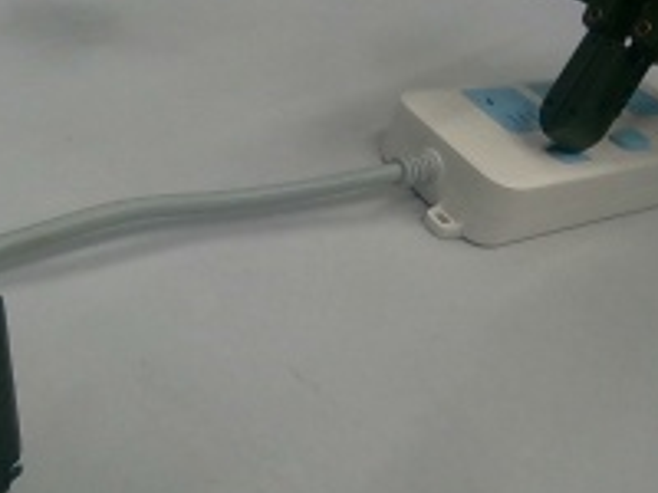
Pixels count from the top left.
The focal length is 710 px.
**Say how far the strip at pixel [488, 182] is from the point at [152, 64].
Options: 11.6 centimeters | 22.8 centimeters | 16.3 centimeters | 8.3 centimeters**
16.3 centimeters

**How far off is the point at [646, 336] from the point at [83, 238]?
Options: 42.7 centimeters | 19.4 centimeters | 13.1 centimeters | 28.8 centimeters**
19.4 centimeters

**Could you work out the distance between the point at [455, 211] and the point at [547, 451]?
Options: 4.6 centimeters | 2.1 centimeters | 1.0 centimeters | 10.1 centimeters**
10.1 centimeters

